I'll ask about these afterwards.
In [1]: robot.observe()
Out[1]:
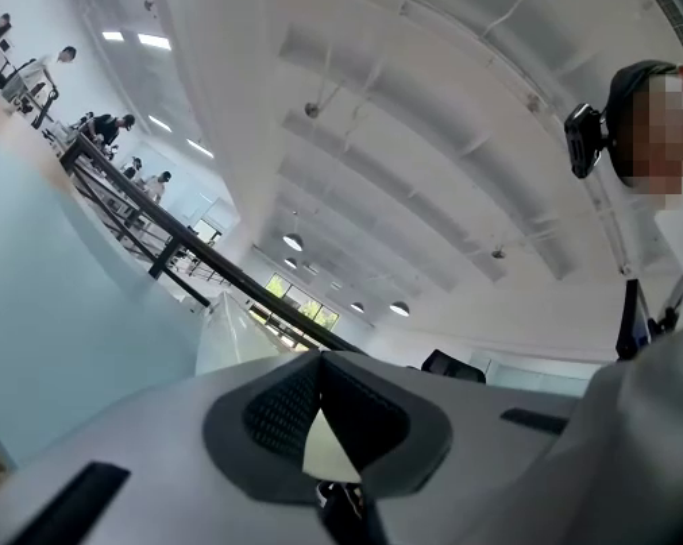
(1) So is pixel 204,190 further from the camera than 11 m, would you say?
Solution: No.
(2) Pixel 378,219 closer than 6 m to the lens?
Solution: Yes.
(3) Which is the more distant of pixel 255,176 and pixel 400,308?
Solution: Pixel 400,308 is more distant.
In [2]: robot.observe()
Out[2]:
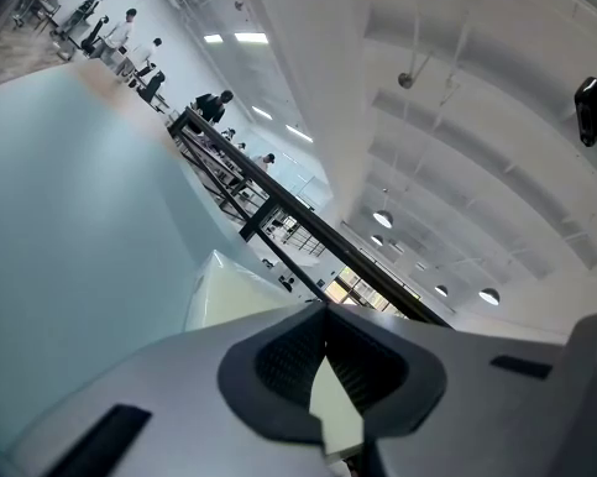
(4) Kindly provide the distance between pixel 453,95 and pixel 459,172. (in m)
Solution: Somewhere around 1.44 m.
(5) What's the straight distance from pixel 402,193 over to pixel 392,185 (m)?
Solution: 0.32 m or so.
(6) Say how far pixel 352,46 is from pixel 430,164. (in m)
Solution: Just about 2.51 m.
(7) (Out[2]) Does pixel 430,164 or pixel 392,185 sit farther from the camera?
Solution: Pixel 392,185 is more distant.
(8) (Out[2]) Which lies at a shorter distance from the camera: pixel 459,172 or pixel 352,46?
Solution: Pixel 352,46 is the nearer one.
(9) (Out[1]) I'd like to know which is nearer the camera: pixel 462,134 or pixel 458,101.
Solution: Pixel 458,101 is closer.
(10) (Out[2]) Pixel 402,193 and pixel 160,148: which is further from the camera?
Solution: Pixel 402,193 lies farther out.
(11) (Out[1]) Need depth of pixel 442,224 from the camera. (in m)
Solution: It's about 3.40 m away.
